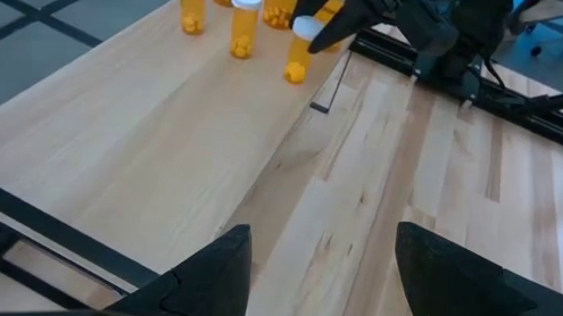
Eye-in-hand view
How far from the shelf at (x=151, y=117) is the point at (x=465, y=289)?
[A] 154 millimeters
[B] 943 millimeters
[C] 282 millimeters
[D] 516 millimeters
[C]
What's the as-the-crow-flies distance from the point at (x=538, y=223) to the point at (x=30, y=284)?
[A] 637 millimeters
[B] 390 millimeters
[C] 1041 millimeters
[D] 239 millimeters
[A]
What's the length of the vector from the point at (x=242, y=30) to the point at (x=338, y=6)?
[A] 61 millimeters
[B] 104 millimeters
[B]
How far is it from the point at (x=328, y=163) over to the point at (x=207, y=283)?
[A] 642 millimeters
[B] 907 millimeters
[C] 321 millimeters
[D] 454 millimeters
[D]
What depth does the camera see the shelf at (x=151, y=117) at?
[A] 446 millimeters
[B] 306 millimeters
[B]
